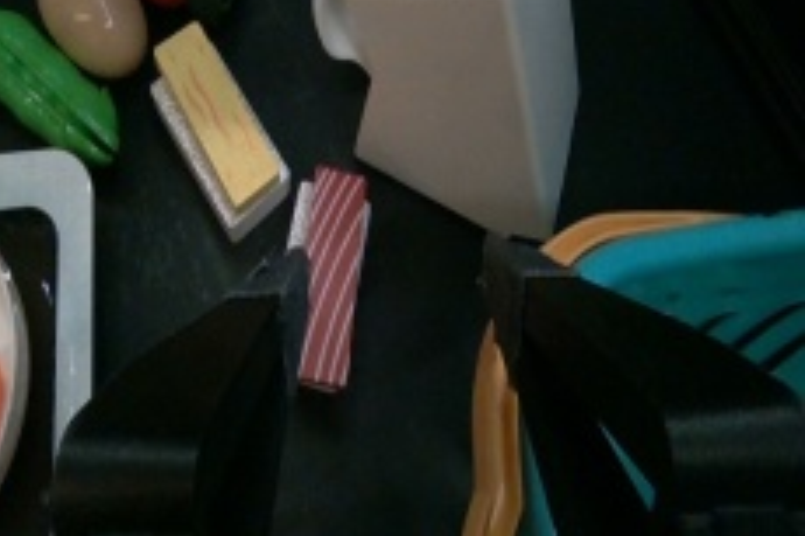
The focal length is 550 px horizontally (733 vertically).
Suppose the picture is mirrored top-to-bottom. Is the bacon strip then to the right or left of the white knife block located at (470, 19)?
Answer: Left
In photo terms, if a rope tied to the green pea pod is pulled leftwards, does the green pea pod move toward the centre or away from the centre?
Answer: Away from the centre
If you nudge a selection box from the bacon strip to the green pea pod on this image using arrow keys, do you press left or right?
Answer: Left
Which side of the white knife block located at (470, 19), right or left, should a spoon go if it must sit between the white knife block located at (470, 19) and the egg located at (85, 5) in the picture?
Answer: Left
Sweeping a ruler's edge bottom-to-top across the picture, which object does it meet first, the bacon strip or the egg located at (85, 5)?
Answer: The bacon strip
